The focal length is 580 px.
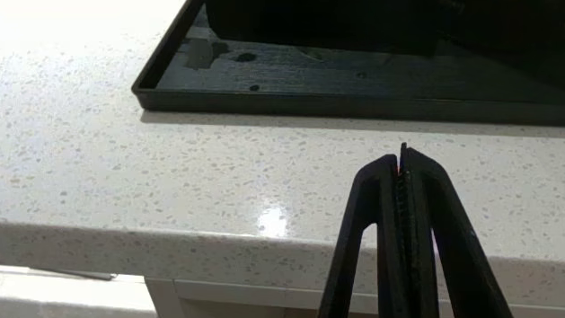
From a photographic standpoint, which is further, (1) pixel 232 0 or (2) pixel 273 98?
(1) pixel 232 0

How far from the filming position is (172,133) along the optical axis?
360 mm

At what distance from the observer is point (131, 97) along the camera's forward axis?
39.2 cm

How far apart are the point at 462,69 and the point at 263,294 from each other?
0.695ft

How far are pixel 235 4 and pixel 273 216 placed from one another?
211 mm

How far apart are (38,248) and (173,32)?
183 mm

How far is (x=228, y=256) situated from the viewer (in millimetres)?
307

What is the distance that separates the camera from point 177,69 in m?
0.41

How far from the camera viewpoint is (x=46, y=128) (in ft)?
1.22

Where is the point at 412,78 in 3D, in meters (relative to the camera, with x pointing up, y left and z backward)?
(0.056, -0.091, -0.397)

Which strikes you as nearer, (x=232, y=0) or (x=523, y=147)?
(x=523, y=147)

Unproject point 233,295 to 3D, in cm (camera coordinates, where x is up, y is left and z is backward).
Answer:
(-7.8, 2.7, -33.0)

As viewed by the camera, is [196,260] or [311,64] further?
[311,64]

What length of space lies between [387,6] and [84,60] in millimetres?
220

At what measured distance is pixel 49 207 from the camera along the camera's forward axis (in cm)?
32.3

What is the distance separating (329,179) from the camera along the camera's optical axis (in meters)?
0.32

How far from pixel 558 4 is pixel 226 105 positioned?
0.812ft

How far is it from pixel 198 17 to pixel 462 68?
214 millimetres

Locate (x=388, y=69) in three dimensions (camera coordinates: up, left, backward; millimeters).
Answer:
(63, -76, -408)

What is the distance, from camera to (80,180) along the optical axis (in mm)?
336

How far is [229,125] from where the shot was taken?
363 mm
